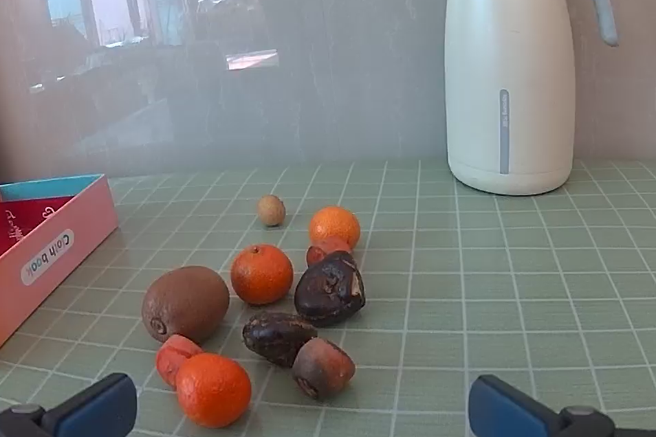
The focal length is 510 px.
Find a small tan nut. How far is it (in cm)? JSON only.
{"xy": [322, 373], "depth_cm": 25.2}
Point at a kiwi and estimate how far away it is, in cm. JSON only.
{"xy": [188, 299], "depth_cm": 30.1}
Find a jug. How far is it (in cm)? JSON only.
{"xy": [509, 31], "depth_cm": 38.1}
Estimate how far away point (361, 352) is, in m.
0.293
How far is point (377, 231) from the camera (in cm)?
42.4
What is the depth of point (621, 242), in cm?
35.0
